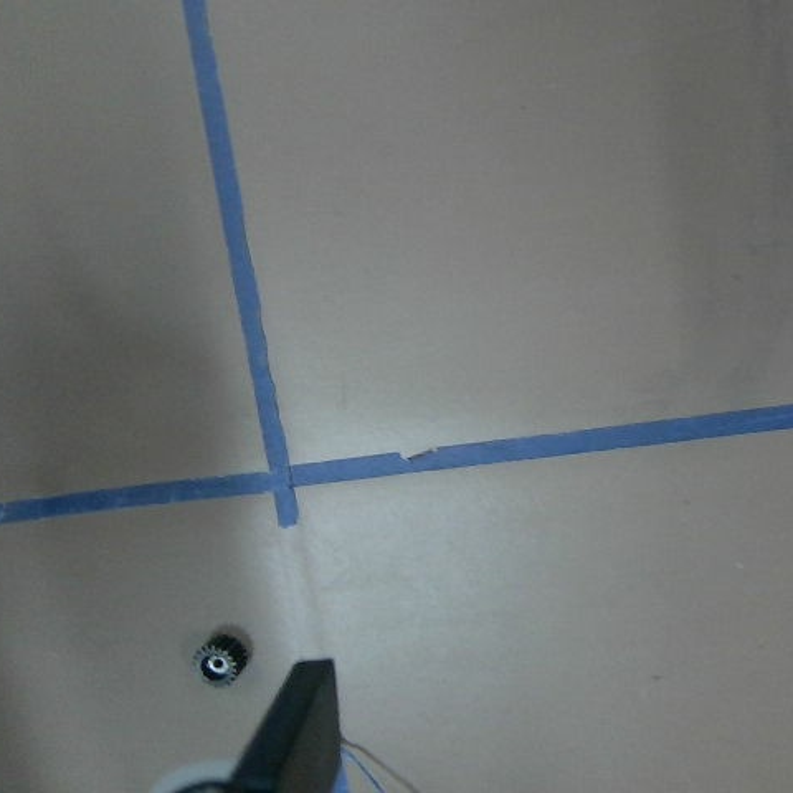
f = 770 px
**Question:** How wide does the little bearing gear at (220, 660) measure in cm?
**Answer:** Somewhere near 2.6cm.

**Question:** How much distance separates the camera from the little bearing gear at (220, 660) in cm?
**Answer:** Close to 35.7cm.

